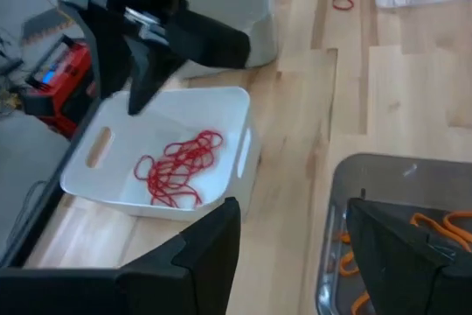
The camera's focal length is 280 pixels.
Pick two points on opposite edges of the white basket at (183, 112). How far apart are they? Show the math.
True span ≈ 21.2 cm
Opposite edges: (71, 159), (259, 151)
Span in the image = sqrt((259 - 71)^2 + (159 - 151)^2) = 188 px
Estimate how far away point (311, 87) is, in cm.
39.3
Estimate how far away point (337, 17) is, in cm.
45.5
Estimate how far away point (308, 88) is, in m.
0.393
